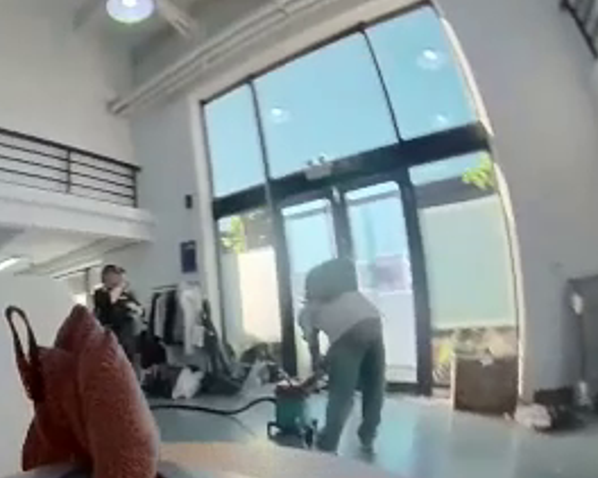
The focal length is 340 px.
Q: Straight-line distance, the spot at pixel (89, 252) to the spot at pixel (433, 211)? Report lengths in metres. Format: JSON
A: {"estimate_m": 4.90}
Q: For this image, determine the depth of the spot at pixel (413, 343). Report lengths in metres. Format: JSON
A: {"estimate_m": 3.62}
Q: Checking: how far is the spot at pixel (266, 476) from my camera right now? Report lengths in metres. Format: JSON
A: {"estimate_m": 0.59}
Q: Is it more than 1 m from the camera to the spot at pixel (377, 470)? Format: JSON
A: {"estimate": false}
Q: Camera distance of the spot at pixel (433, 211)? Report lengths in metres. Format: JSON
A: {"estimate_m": 3.80}
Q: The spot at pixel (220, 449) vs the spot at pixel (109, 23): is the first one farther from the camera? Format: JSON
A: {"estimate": false}
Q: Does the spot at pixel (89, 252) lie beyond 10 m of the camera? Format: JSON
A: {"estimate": false}
